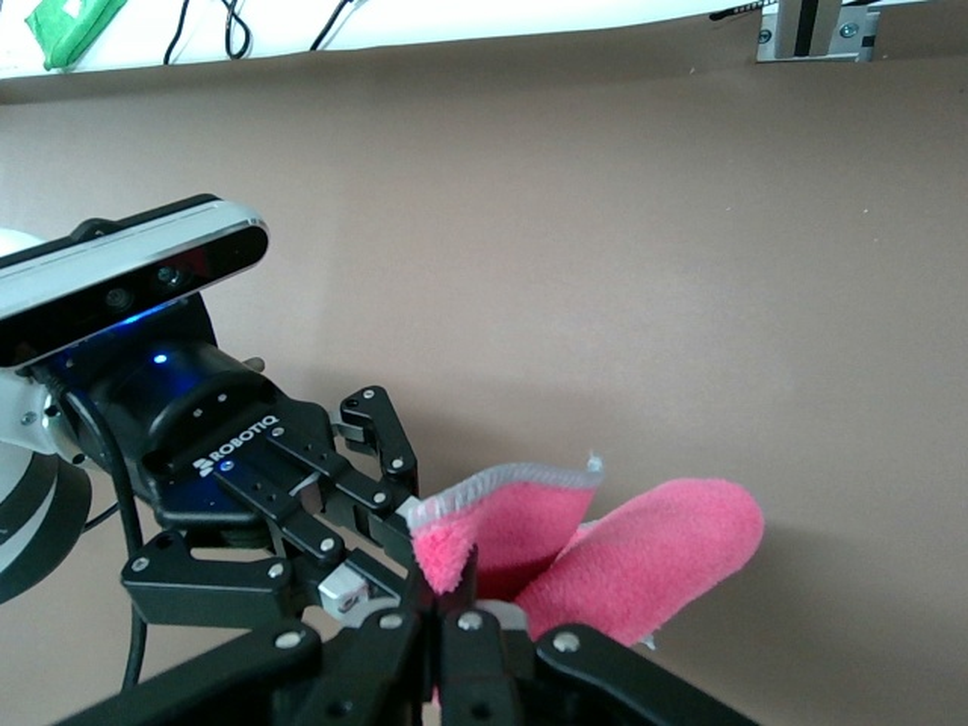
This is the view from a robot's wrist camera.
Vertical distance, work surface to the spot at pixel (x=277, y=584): 327 mm.
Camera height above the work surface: 494 mm.
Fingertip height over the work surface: 343 mm.
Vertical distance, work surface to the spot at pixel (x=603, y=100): 0 mm.
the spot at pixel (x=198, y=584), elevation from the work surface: 336 mm.
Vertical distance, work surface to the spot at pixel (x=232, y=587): 332 mm.
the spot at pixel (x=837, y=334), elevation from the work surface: 0 mm.
